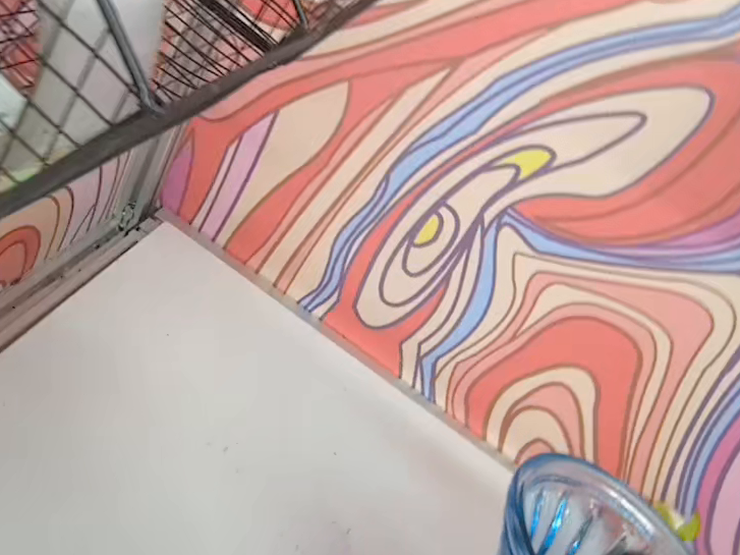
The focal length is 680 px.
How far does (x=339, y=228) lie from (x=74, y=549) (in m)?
0.373

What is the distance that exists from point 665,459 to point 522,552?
1.520ft

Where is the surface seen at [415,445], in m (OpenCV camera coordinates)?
(0.034, 0.137, 0.641)

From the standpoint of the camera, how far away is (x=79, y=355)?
502mm

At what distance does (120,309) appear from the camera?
0.557m

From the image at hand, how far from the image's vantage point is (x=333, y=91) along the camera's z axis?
63.0 centimetres

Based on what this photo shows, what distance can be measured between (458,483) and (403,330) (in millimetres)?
145

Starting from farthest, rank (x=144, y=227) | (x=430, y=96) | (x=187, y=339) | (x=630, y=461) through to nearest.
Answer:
(x=630, y=461), (x=144, y=227), (x=430, y=96), (x=187, y=339)

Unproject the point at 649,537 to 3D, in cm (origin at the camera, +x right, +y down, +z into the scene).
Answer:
(11.9, 10.6, 34.2)

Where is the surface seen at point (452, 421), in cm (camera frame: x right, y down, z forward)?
(7.4, 12.9, 71.7)

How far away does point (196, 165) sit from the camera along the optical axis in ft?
2.270

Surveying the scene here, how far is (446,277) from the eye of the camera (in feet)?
2.225

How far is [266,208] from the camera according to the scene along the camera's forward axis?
2.272ft

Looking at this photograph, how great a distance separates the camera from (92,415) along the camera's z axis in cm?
47.4

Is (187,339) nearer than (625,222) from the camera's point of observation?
Yes

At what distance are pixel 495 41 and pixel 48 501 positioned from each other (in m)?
0.472

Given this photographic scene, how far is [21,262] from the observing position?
536mm

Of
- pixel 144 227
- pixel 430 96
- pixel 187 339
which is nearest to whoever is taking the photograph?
pixel 187 339

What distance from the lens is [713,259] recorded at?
0.619 meters

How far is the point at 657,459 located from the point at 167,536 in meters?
0.464

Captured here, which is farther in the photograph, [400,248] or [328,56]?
[400,248]

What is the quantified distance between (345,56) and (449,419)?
34.9 cm

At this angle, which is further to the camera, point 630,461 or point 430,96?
point 630,461
